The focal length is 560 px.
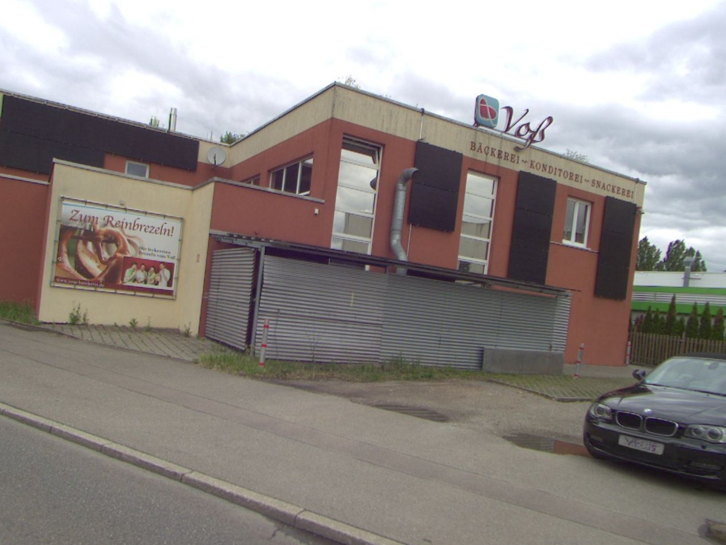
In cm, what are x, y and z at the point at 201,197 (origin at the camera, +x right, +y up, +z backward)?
(-425, 189, -1450)

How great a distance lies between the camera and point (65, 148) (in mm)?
19330

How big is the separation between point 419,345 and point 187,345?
5.32 metres

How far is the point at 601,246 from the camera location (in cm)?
2123

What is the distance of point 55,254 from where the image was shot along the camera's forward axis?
13.3 meters

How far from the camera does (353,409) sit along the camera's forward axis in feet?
26.2

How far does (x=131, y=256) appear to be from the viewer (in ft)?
47.0

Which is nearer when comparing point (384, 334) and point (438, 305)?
point (384, 334)

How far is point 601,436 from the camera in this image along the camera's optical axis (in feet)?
22.3

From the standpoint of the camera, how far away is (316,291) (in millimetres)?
11715

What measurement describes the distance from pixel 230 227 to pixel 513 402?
7648 mm

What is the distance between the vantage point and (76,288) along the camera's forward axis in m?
13.5

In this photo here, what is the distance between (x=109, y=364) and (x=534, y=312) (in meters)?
10.6

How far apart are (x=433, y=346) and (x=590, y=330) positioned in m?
9.93

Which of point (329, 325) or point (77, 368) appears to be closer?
point (77, 368)

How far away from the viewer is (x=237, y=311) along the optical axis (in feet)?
38.3

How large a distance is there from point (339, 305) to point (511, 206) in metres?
9.07

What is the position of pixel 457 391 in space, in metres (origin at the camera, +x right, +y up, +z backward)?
(1.79, -2.21, -10.91)

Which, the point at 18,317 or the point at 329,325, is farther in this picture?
the point at 18,317

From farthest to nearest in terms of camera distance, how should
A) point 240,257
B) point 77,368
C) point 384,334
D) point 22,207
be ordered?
point 22,207 → point 384,334 → point 240,257 → point 77,368

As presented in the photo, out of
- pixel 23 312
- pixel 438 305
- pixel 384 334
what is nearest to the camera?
pixel 384 334

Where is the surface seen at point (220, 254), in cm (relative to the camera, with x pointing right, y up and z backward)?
(-338, 41, -1295)

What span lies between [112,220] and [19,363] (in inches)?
252
